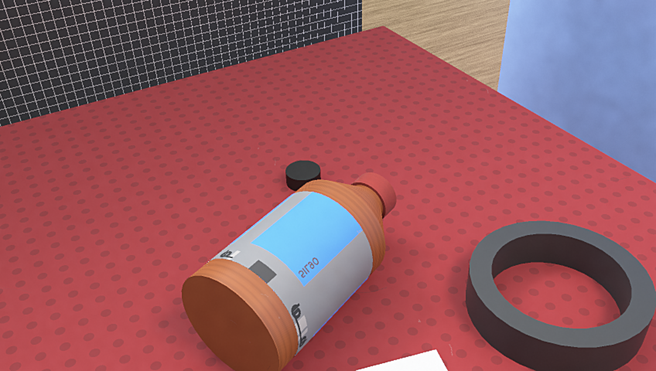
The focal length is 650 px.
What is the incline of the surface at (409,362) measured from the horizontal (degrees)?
0
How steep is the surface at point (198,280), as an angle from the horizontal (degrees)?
90
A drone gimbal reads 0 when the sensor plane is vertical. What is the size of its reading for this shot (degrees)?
36
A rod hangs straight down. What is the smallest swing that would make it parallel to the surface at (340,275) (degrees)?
19
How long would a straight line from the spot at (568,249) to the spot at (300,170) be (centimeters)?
19.4
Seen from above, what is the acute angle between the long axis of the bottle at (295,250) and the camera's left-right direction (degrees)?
54
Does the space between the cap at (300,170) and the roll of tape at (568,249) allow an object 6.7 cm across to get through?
Yep
